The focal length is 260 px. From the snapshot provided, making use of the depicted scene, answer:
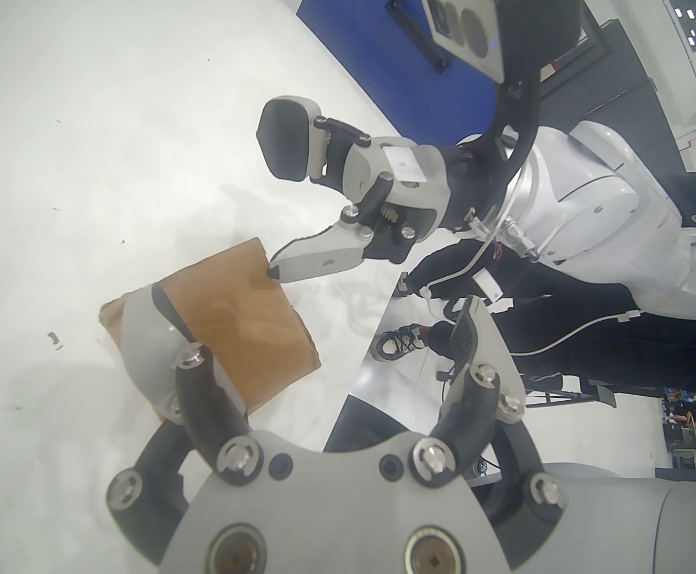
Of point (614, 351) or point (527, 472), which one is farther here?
point (614, 351)

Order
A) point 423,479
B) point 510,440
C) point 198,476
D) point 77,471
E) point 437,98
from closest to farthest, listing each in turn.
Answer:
1. point 423,479
2. point 510,440
3. point 77,471
4. point 198,476
5. point 437,98

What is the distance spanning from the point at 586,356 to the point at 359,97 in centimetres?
72.7

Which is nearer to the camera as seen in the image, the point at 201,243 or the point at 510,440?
the point at 510,440

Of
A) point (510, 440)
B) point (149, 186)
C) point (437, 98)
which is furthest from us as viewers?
point (437, 98)

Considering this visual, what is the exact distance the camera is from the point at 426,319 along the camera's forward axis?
4.650ft

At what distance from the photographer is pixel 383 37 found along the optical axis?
411mm

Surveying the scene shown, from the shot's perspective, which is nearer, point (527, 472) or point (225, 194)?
point (527, 472)

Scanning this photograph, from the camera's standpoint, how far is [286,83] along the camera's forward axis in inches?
13.06

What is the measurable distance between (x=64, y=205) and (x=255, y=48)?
0.307m

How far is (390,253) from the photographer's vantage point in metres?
0.140

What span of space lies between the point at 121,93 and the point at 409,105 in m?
0.432

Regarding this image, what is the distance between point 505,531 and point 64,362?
0.751 ft

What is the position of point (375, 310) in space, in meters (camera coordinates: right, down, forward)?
(0.045, 0.027, 0.309)

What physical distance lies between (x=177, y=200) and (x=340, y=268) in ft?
0.564

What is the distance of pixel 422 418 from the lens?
2.507ft

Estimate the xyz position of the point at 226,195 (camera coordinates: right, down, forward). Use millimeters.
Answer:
(-105, -86, 243)

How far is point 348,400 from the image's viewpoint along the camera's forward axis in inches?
24.83

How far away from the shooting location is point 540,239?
18.4cm

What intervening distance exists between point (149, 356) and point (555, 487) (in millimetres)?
114

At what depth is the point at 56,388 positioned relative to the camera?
0.472ft

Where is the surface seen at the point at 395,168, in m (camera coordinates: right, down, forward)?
(0.035, -0.072, 0.157)

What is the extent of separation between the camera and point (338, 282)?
0.944ft
